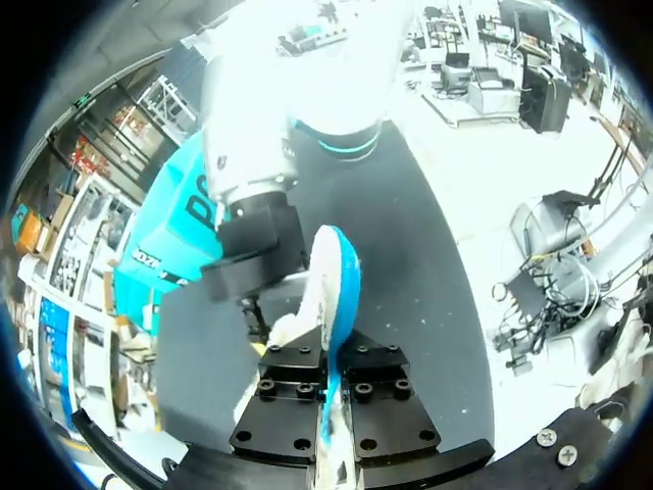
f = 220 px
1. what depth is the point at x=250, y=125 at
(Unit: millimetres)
about 157 millimeters
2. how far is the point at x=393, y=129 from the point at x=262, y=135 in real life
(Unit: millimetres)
about 324 millimeters
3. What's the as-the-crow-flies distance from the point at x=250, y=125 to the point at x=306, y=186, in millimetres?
about 230 millimeters
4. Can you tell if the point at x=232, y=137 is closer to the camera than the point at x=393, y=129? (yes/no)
yes
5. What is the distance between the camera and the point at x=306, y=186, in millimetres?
about 386 millimeters
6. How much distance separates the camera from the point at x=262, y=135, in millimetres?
about 163 millimeters
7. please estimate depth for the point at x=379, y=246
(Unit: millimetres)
about 286 millimeters
